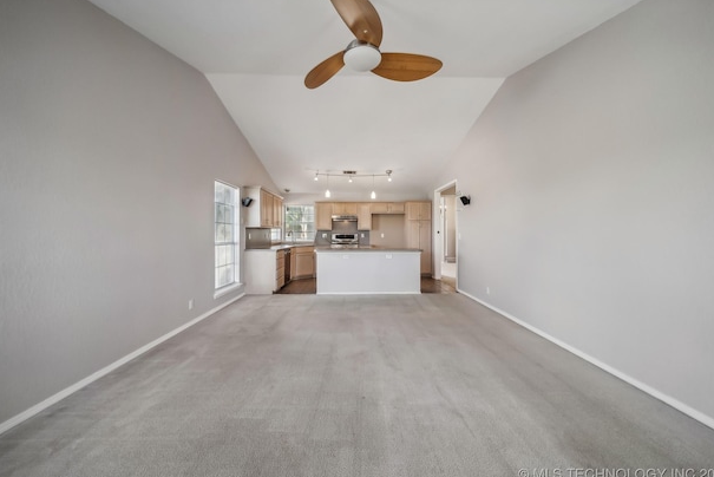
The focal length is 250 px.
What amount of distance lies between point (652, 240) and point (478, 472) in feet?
6.87

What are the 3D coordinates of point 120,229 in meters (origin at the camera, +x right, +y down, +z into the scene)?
(-2.14, -0.08, 2.30)

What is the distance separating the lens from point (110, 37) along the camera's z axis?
2.22 meters

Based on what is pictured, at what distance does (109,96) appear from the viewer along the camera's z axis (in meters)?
2.19

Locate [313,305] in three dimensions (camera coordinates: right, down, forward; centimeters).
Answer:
(-73, 111, 427)

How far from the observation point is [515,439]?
150 centimetres

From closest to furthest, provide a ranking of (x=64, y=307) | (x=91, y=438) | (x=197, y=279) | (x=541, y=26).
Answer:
(x=91, y=438), (x=64, y=307), (x=541, y=26), (x=197, y=279)

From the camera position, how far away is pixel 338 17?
2357 mm

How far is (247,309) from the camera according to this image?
398cm

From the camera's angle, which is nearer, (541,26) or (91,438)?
(91,438)

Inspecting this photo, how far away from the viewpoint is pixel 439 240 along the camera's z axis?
6884 mm

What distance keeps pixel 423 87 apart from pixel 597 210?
8.87 ft

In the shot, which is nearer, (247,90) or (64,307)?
(64,307)

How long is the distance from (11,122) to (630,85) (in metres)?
4.42

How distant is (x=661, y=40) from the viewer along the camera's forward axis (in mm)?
1874

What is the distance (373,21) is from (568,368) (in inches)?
126

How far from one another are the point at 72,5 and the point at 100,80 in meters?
0.51

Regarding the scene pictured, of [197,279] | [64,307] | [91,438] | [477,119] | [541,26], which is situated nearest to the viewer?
[91,438]

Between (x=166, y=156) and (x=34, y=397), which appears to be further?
(x=166, y=156)

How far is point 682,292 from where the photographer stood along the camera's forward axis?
177cm

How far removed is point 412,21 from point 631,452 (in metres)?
3.52

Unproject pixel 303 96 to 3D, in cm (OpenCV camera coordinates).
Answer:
(-80, -215, 384)

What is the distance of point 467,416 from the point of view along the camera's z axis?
1.69m
